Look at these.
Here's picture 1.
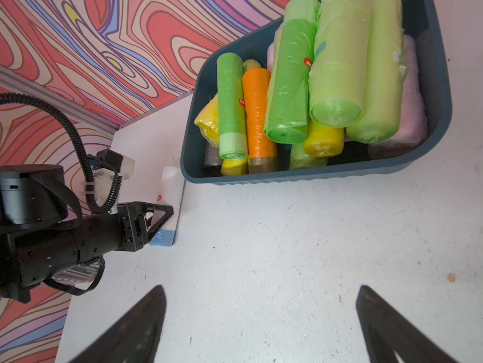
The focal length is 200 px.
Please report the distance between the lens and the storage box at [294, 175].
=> 237 mm.
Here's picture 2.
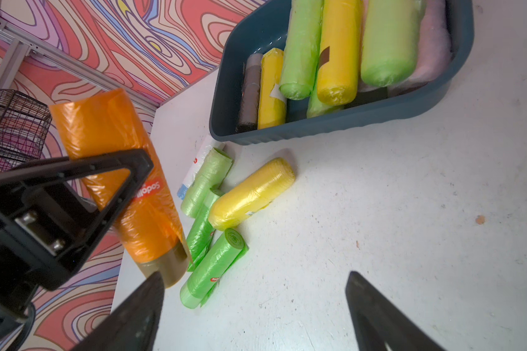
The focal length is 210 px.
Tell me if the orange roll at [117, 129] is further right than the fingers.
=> No.
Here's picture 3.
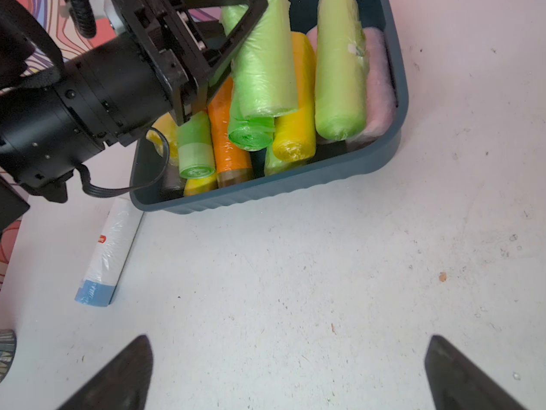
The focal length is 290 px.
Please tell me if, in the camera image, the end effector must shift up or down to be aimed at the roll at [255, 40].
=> Up.
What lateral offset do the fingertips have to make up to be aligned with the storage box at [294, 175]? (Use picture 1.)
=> Right: 38 mm.
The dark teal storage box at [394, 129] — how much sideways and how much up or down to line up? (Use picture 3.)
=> Right: 88 mm / up: 18 mm.
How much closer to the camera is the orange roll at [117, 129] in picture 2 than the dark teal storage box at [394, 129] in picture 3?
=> 108 mm.
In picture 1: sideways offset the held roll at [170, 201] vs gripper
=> Left: 193 mm.
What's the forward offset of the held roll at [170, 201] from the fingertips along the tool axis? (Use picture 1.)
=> 303 mm.
